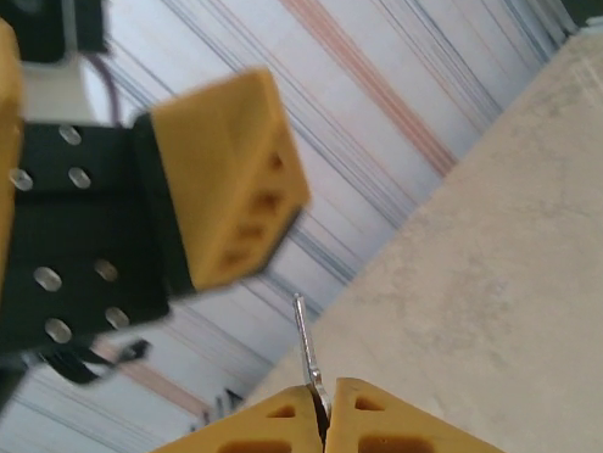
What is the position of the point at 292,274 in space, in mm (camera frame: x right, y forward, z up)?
(-12, 705, -71)

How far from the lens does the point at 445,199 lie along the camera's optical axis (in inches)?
24.34

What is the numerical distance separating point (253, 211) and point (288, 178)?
1.3 cm

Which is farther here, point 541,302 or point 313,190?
point 313,190

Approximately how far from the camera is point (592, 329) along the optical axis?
354 mm

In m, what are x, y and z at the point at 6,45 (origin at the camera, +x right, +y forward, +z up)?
(-0.043, 0.072, 0.026)

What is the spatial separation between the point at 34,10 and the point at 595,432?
37.9 cm

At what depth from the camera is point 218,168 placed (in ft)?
0.397

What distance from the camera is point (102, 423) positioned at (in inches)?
27.48

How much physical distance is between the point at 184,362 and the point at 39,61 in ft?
1.992

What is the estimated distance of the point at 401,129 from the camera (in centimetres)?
68.6

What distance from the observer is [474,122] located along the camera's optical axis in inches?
27.85

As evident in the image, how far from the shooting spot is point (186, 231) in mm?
139

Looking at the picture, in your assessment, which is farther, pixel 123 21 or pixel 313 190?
pixel 313 190

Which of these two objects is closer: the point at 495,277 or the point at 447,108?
the point at 495,277

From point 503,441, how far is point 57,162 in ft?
1.159

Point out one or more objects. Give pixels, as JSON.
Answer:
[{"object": "key", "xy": [305, 340]}]

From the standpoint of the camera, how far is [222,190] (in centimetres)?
12.0
